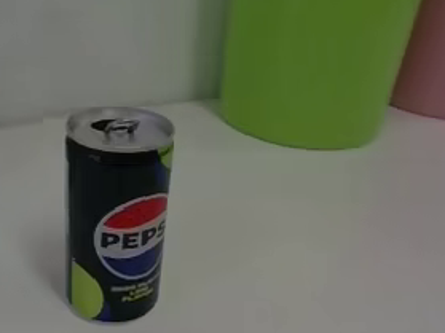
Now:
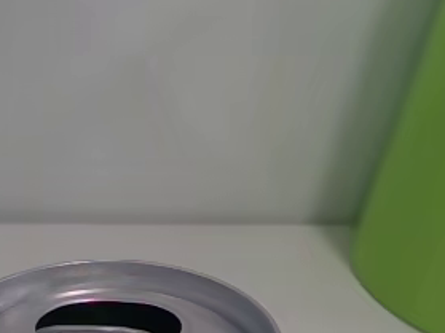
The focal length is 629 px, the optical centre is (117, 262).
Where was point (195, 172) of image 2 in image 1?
[105, 73]
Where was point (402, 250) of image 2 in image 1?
[249, 93]
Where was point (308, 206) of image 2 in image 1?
[185, 85]
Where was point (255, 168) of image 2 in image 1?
[145, 63]
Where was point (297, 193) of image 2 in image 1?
[176, 77]
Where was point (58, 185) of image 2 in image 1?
[14, 97]
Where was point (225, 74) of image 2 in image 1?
out of view
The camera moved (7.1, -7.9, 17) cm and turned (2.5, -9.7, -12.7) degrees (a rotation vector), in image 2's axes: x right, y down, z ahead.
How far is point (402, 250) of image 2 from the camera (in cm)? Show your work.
Match in image 1: (249, 93)
Lens distortion: small
With the camera's turn undone = (249, 93) rotated by (-2.5, 9.7, 12.7) degrees = (396, 160)
Disparity in y = 160 − 250 = -90 px
Pixels from centre = 160 − 262 = -102 px
Depth = (focal length × move down − pixels from centre × move ahead) / disparity = (629 × (-7.9) − (-102) × 17) / (-90) = (-4969.1 − (-1734)) / (-90) = -3235.1 / (-90) = 35.9 cm
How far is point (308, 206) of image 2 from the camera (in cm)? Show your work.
Match in image 1: (185, 85)
Lens distortion: small
With the camera's turn undone = (185, 85) rotated by (-2.5, 9.7, 12.7) degrees = (330, 140)
Disparity in y = 140 − 206 = -66 px
Pixels from centre = 140 − 262 = -122 px
Depth = (focal length × move down − pixels from centre × move ahead) / disparity = (629 × (-7.9) − (-122) × 17) / (-66) = (-4969.1 − (-2074)) / (-66) = -2895.1 / (-66) = 43.9 cm
